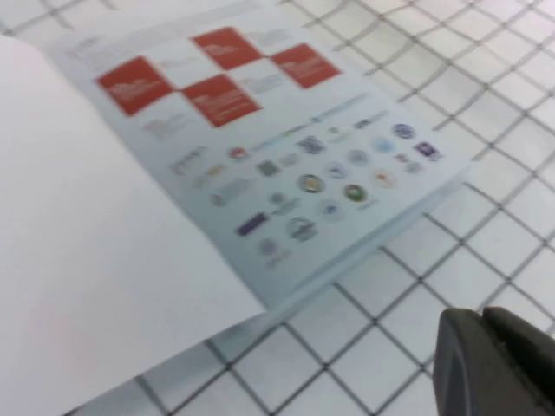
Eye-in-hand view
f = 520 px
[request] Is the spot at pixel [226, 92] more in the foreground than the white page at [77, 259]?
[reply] no
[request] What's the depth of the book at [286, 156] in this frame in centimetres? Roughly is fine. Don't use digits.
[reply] forty centimetres
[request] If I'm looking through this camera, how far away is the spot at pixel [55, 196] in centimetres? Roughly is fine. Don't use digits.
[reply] thirty-five centimetres
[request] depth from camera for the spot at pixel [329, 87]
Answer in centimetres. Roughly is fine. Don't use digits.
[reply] forty-five centimetres
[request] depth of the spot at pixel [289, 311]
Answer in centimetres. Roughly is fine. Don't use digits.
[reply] thirty-six centimetres
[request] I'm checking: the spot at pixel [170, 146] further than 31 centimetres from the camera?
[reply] yes
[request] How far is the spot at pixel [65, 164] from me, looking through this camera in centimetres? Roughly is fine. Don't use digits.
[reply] thirty-seven centimetres
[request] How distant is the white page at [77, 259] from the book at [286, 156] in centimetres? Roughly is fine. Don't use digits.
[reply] seventeen centimetres
